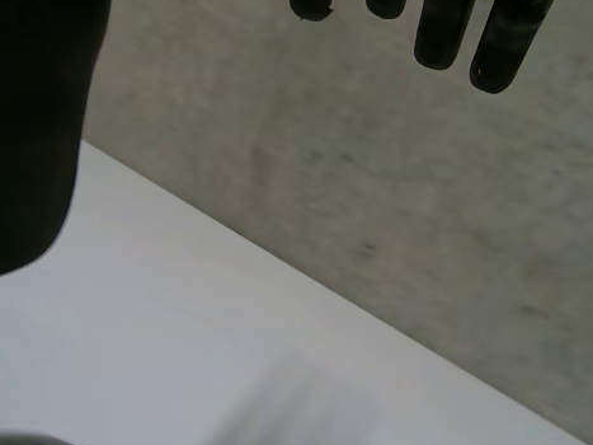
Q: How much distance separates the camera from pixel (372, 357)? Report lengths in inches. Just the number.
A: 22.9
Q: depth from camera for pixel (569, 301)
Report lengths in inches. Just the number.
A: 22.7
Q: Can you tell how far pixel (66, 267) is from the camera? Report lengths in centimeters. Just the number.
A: 50.0
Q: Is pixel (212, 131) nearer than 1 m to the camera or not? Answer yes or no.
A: Yes.
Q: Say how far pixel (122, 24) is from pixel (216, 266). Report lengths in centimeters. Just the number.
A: 39.9
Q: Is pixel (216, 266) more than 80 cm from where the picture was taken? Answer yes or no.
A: No.
